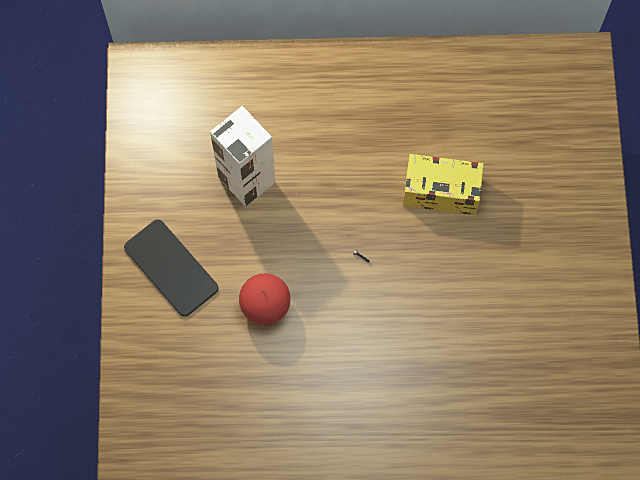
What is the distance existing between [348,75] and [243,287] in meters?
0.43

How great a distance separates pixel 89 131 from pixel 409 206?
43.29 inches

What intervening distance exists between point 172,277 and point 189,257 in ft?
0.14

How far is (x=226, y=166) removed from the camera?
2323 mm

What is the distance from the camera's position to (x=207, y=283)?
2369 mm

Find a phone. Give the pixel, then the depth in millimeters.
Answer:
(171, 267), 2378 millimeters

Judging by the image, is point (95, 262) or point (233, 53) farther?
point (95, 262)

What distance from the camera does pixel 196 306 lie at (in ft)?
7.73

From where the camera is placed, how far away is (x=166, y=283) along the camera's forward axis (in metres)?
2.37

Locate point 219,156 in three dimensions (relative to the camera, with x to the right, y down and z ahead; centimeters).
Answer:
(-15.8, -13.1, 231.4)

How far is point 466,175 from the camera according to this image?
93.02 inches

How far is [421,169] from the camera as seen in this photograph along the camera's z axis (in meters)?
2.37

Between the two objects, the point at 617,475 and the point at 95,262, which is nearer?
the point at 617,475

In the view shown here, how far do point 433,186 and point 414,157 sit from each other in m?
0.06

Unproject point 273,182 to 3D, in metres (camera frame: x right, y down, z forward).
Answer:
(-0.077, -0.095, 2.424)

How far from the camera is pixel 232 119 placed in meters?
2.25

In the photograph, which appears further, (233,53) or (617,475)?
(233,53)

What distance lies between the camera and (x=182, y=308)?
2.36 metres
